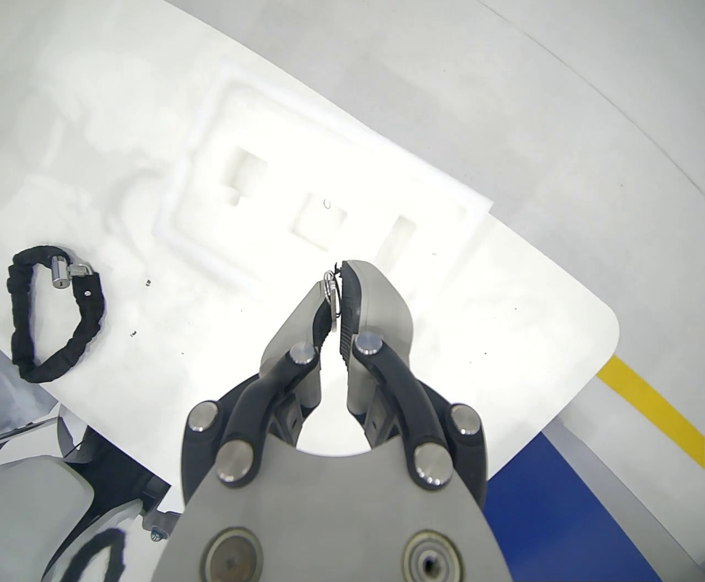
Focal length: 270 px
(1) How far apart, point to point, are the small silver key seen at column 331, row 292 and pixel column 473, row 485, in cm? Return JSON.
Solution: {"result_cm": 7.7}
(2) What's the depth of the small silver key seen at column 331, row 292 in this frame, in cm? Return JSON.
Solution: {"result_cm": 11.1}
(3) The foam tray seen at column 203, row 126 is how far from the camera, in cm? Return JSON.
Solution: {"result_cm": 27.0}
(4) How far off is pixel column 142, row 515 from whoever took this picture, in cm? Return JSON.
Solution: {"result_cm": 70.1}
